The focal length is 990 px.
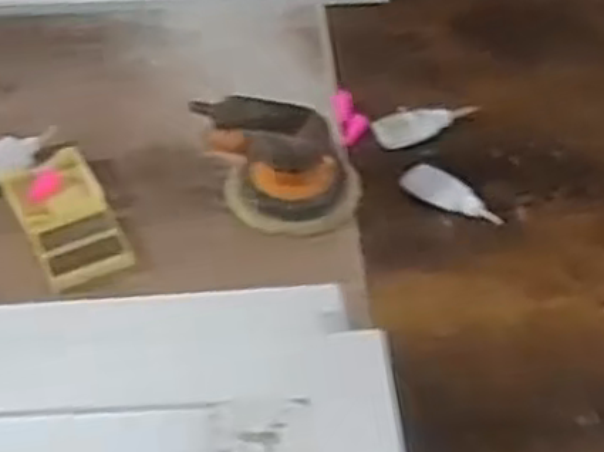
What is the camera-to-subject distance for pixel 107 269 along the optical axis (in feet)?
2.774

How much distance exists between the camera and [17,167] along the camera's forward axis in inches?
36.03

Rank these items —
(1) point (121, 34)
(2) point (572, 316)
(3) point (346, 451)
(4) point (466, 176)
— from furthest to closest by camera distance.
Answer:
(1) point (121, 34) > (4) point (466, 176) > (2) point (572, 316) > (3) point (346, 451)

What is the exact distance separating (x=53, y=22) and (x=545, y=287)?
0.590 meters

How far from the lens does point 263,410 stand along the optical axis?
60.7 cm

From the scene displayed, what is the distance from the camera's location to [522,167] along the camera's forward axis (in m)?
0.923

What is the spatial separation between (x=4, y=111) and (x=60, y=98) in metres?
0.057

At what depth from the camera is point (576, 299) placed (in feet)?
2.702

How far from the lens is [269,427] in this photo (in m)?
0.596

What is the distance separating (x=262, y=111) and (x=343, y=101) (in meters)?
0.174

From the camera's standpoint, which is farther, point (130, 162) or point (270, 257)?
point (130, 162)

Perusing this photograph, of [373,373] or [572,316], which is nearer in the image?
[373,373]

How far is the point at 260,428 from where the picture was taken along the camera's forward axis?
59.5 centimetres

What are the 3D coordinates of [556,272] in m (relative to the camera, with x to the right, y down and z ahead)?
(0.213, 0.039, 0.842)

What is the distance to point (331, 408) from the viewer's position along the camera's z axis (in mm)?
605

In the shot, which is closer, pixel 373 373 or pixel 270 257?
pixel 373 373

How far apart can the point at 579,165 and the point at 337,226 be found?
23.8 cm

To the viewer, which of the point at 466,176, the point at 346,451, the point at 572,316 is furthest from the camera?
the point at 466,176

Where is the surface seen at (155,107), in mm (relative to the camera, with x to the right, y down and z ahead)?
(-148, -120, 988)

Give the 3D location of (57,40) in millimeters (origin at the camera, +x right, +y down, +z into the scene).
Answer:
(-260, -197, 1033)

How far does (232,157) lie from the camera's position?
888 millimetres

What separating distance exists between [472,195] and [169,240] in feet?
0.890

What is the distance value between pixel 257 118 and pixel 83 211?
0.596 feet
